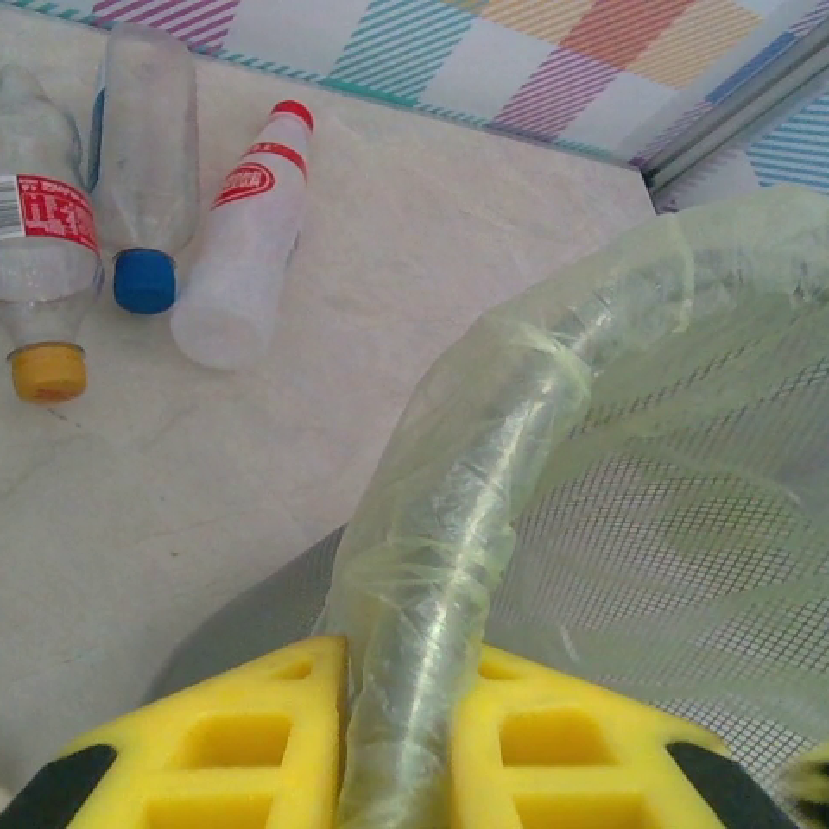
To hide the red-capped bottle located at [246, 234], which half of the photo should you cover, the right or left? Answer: left
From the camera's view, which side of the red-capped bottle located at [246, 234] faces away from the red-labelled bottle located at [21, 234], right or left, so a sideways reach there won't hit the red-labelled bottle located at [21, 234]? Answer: right
